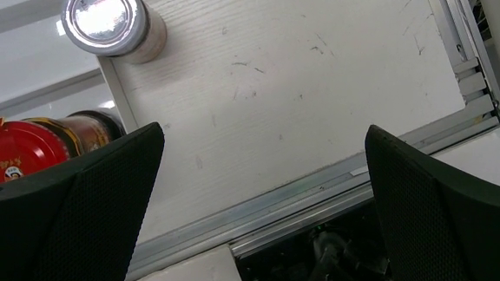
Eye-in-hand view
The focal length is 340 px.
- How far left or right of the fingertips is the red cap? Answer in m. Digits only. Use signs: + is right.
= -0.154
- After a 0.07 metres push forward along its pointing axis, is the end effector still shy of the silver-lidded bottle @ (107, 20)? Yes or no?
= Yes
- lateral delta fingertips to the silver-lidded bottle @ (107, 20)
Answer in m. Digits only. Count right as positive.
= -0.129
- What's the remaining forward stroke to the red cap? Answer in m. Digits only.
= 0.028
